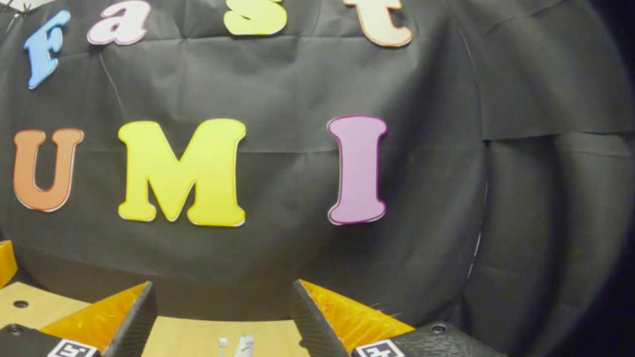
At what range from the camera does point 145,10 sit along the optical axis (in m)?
0.598

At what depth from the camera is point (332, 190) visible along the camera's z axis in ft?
2.268

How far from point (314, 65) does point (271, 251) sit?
1.906 ft

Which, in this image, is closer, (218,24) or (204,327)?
(204,327)

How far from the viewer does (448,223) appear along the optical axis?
75.5 centimetres

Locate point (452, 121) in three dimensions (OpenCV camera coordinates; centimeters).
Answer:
(43.4, -18.3, 76.7)

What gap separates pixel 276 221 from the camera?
2.189ft

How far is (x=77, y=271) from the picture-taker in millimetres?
500

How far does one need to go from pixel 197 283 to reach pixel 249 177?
34.5 cm

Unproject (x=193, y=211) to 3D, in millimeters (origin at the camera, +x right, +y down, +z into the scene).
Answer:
(-305, 96, 626)

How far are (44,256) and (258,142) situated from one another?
2.466ft

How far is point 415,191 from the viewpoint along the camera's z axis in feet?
2.431

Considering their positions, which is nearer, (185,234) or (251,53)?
(185,234)

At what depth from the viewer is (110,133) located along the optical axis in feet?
1.892

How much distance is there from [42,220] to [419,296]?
45.89 inches

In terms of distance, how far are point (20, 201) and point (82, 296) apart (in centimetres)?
40.0

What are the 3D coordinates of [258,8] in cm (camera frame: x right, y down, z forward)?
(-13.7, -60.1, 68.8)

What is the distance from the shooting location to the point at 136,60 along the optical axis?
592mm

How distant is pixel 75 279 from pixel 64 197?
0.929 feet

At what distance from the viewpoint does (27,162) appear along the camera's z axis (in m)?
0.472
